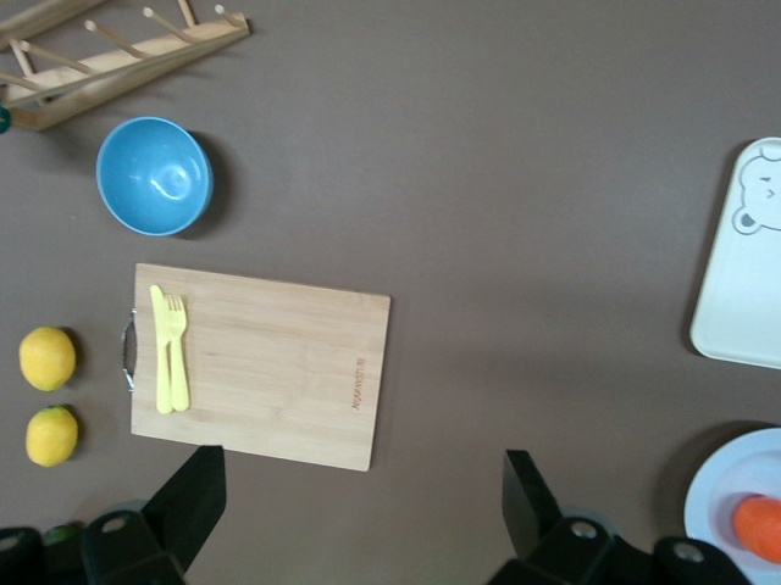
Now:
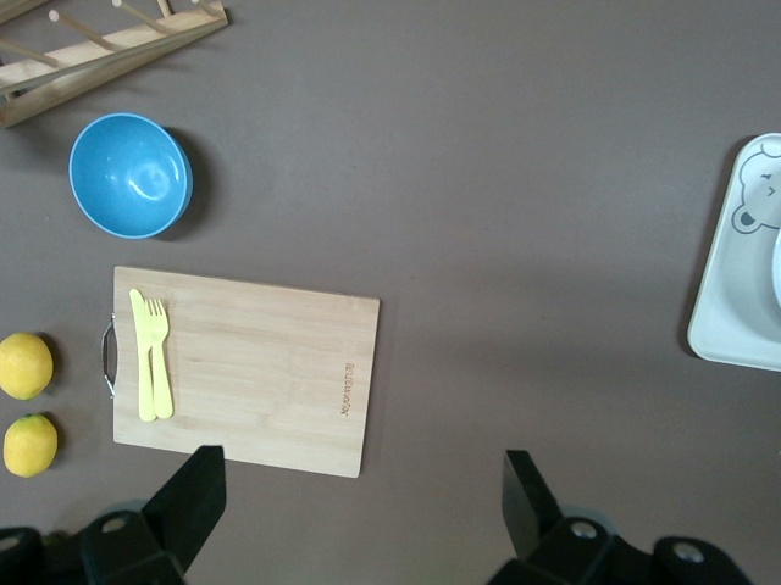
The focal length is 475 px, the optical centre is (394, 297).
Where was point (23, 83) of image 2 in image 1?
[56, 89]
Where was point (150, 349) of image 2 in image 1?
[169, 343]
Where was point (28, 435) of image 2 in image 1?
[50, 426]
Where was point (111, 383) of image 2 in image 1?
[130, 376]
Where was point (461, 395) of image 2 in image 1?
[469, 391]
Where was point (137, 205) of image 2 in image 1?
[159, 204]
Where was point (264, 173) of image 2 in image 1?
[281, 175]
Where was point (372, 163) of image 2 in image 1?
[385, 166]
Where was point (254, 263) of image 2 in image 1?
[270, 261]
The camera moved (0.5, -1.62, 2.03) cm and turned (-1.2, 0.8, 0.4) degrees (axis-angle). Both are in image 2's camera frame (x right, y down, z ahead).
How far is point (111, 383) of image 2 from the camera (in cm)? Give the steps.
In image 1: (130, 376)
Lens distortion: small
Corrected for the turn = (130, 376) rotated by (1.2, -0.8, -0.4) degrees = (123, 368)
Parallax in y = 368 - 383 = -15 px
Pixels from centre = 368 - 297 = 71 px
Depth = (focal length × move down - pixels from centre × move ahead) / parallax = (475 × (-1.62) - 71 × 2.03) / (-15) = (-769.5 - 144.13) / (-15) = -913.63 / (-15) = 60.9 cm
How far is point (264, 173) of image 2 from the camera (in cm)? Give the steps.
In image 1: (281, 175)
Lens distortion: small
Corrected for the turn = (281, 175) rotated by (1.2, -0.8, -0.4) degrees = (272, 165)
Parallax in x = 272 - 264 = 8 px, too small to triangulate
Estimated depth ≈ 56.2 cm
